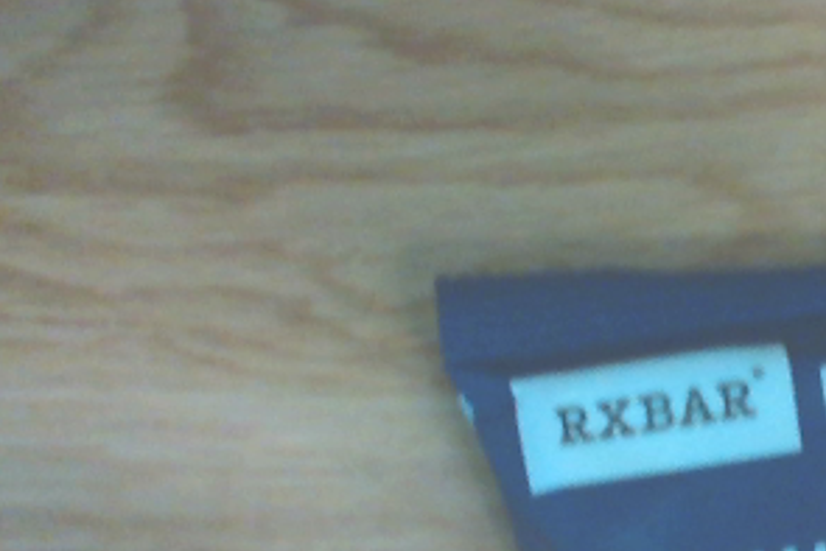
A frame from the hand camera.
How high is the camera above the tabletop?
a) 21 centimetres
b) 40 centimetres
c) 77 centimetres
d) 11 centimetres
a) 21 centimetres
